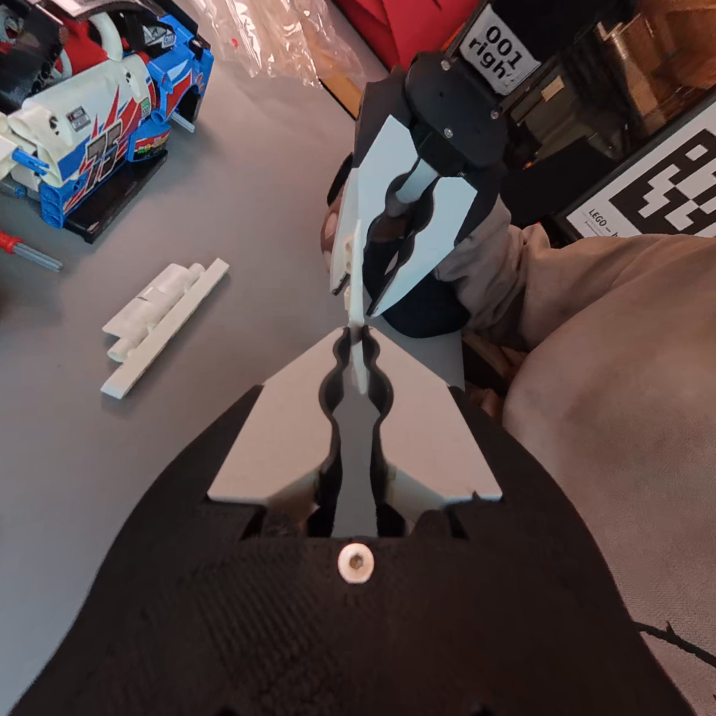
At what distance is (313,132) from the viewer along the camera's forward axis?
1.257 feet

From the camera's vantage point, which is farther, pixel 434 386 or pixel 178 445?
pixel 178 445

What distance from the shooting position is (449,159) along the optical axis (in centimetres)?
18.1

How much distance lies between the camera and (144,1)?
190 millimetres

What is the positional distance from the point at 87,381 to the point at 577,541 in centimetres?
17.1

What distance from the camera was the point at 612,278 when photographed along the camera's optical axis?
0.302 meters

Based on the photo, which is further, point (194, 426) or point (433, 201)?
point (433, 201)

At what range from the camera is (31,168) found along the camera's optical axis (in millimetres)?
111

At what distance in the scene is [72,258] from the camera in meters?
0.143

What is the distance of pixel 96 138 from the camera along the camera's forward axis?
0.139 meters

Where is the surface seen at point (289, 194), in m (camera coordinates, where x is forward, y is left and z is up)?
(0.286, 0.065, 0.156)

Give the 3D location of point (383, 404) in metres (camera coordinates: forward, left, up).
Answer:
(0.101, -0.009, -0.016)

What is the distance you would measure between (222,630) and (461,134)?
0.751 feet

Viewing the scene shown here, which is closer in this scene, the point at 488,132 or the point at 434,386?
the point at 434,386

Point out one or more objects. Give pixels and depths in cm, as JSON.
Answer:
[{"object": "red-grey axle", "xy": [27, 251], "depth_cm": 11.9}, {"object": "thin white panel", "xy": [356, 278], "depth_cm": 13.4}, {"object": "table", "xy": [232, 193], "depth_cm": 23.4}]

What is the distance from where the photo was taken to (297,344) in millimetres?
208

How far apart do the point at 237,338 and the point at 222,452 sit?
0.390 ft

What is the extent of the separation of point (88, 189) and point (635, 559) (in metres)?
0.354
